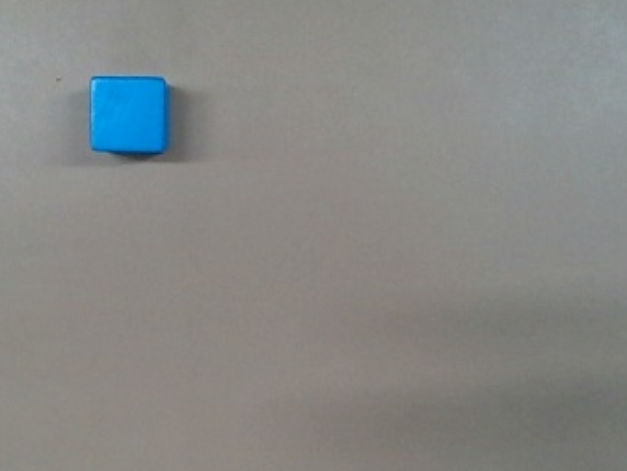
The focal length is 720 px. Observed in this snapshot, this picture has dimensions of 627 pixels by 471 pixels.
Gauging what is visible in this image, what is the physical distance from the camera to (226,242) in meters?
0.541

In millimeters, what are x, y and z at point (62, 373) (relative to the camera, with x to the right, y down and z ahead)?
(-195, 107, 535)

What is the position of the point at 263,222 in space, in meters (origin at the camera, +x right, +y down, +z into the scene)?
(-0.039, -0.009, 0.543)

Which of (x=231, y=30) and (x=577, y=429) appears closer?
(x=231, y=30)

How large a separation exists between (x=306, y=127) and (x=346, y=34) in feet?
0.234

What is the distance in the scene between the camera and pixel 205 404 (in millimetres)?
552

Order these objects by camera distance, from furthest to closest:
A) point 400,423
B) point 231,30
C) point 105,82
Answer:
point 400,423
point 231,30
point 105,82

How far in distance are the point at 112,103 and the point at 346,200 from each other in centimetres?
18.6

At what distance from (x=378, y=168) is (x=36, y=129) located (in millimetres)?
254

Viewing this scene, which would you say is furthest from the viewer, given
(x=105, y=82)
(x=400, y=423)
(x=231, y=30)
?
(x=400, y=423)

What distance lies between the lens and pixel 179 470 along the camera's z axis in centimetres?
55.5

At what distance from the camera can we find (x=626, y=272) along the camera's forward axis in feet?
1.910

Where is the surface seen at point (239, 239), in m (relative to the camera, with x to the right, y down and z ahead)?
(-0.057, 0.003, 0.542)

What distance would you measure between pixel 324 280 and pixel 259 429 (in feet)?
0.421

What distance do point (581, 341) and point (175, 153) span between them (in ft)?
1.124

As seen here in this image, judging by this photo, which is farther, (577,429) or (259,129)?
(577,429)

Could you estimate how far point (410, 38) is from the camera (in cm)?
54.3

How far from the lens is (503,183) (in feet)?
1.847

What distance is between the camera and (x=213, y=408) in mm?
553

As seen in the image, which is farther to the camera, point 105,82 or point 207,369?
point 207,369

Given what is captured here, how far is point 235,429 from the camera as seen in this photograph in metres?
0.557

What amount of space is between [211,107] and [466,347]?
0.875 feet

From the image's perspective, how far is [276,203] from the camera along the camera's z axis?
54.3cm
